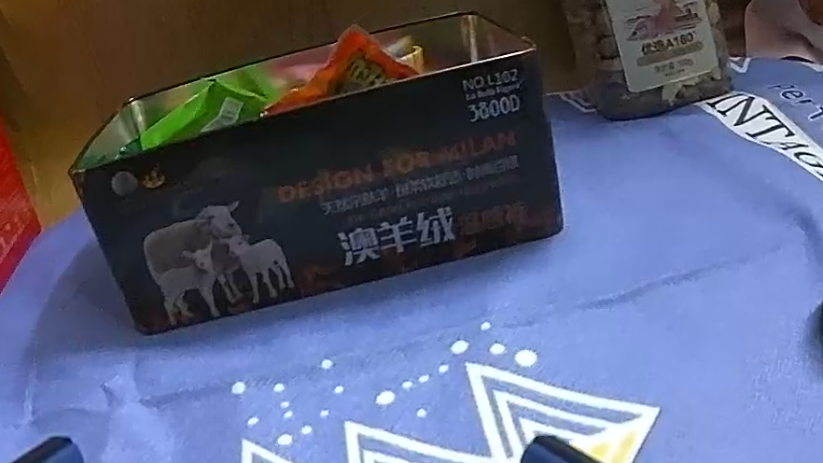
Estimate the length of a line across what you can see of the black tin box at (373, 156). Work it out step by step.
True size ≈ 19.6 cm
Edge pixels: (93, 227), (545, 113)
Size in pixels = sqrt((545 - 93)^2 + (227 - 113)^2) = 466 px
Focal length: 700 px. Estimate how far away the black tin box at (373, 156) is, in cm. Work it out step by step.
Distance from the camera = focal length * true size / size in pixels = 700 * 19.6 / 466 = 29.4 cm
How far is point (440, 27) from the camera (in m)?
0.369
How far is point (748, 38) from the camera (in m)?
0.420
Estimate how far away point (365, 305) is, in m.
0.285
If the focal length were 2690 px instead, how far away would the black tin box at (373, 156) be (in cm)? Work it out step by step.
Distance from the camera = focal length * true size / size in pixels = 2690 * 19.6 / 466 = 113.1 cm
